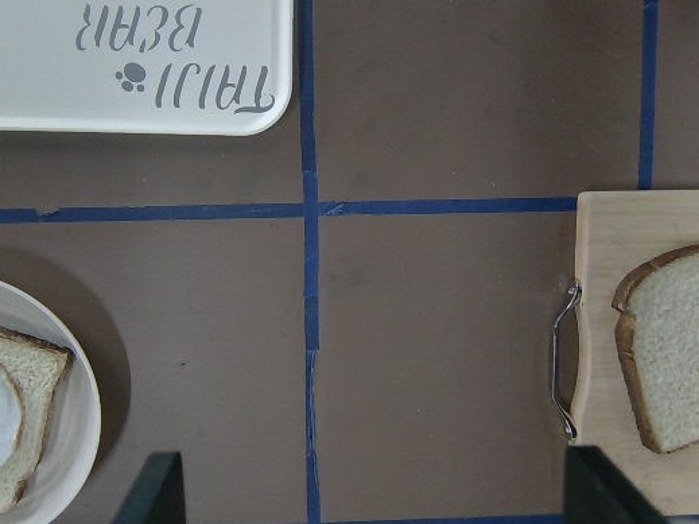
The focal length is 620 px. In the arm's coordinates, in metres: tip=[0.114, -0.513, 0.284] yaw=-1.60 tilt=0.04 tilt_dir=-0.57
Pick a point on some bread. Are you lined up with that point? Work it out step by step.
Bread: at (684, 305)
Where the gripper would land: (333, 295)
Offset right in the picture ≈ 0.241 m
Offset up in the picture ≈ -0.007 m
Picture right, in the arm's axes = (cos(yaw), sin(yaw)) = (cos(-1.60), sin(-1.60)) = (-0.029, -1.000)
Picture up, in the arm's axes = (-sin(yaw), cos(yaw)) = (1.000, -0.029)
Move = offset right × picture right + offset up × picture up = 0.241 × (-0.029, -1.000) + (-0.007) × (1.000, -0.029) = (-0.014, -0.241) m
New position = tip + move = (0.114, -0.513) + (-0.014, -0.241) = (0.100, -0.754) m
Length of the move = √((-0.014)² + (-0.241)²) = 0.241 m
Lined up (within 0.02 m)? 0.241 ≥ 0.02, so no
